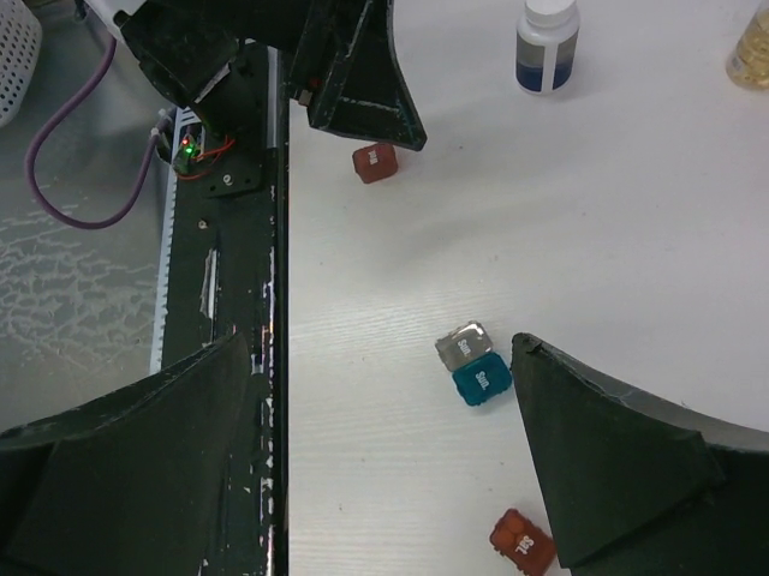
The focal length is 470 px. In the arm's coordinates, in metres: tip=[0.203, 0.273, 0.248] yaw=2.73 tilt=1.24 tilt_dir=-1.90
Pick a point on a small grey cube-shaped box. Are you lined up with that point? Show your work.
Small grey cube-shaped box: at (469, 342)
Spot straight below the gripper: (446, 410)
Offset right in the image ≈ 0.021 m
Offset up in the image ≈ 0.049 m
Image right, in the arm's axes = (cos(yaw), sin(yaw)) = (cos(2.73), sin(2.73)) = (-0.916, 0.400)
Image up, in the arm's axes = (-sin(yaw), cos(yaw)) = (-0.400, -0.916)
Move = offset right × image right + offset up × image up = 0.021 × (-0.916, 0.400) + 0.049 × (-0.400, -0.916) = (-0.039, -0.036) m
New position = tip + move = (0.203, 0.273) + (-0.039, -0.036) = (0.164, 0.237) m
Distance to move = √((-0.039)² + (-0.036)²) = 0.053 m
Lined up (within 0.02 m)? 0.053 ≥ 0.02, so no
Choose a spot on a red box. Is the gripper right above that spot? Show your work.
Red box: at (375, 161)
Spot straight below the gripper: (446, 410)
Offset right in the image ≈ -0.053 m
Offset up in the image ≈ 0.222 m
Image right, in the arm's axes = (cos(yaw), sin(yaw)) = (cos(2.73), sin(2.73)) = (-0.916, 0.400)
Image up, in the arm's axes = (-sin(yaw), cos(yaw)) = (-0.400, -0.916)
Move = offset right × image right + offset up × image up = -0.053 × (-0.916, 0.400) + 0.222 × (-0.400, -0.916) = (-0.040, -0.225) m
New position = tip + move = (0.203, 0.273) + (-0.040, -0.225) = (0.163, 0.048) m
Distance to move = √((-0.040)² + (-0.225)²) = 0.229 m
Lined up (within 0.02 m)? 0.229 ≥ 0.02, so no
